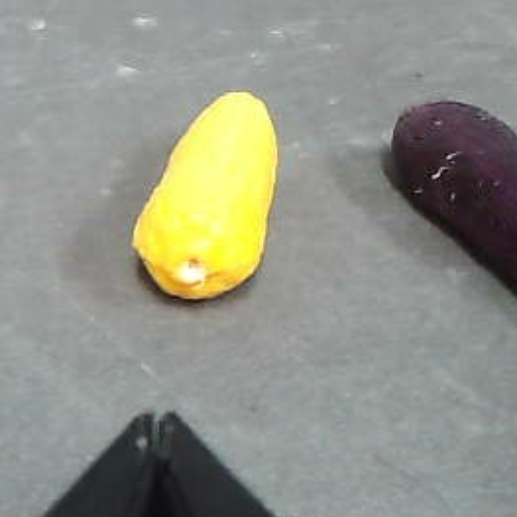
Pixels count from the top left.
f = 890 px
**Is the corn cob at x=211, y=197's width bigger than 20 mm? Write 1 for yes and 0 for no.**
1

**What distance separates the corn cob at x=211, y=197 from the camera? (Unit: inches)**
12.1 in

